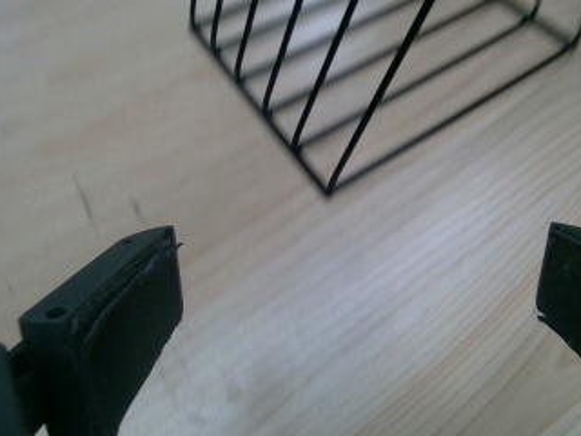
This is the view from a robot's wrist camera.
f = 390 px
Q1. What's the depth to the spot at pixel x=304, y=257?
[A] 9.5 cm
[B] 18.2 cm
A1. [B] 18.2 cm

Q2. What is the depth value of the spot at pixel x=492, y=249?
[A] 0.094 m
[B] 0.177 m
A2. [B] 0.177 m

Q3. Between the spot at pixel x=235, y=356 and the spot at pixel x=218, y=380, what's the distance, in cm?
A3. 1.1 cm

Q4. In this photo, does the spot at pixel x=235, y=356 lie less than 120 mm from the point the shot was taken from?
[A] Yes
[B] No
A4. [B] No

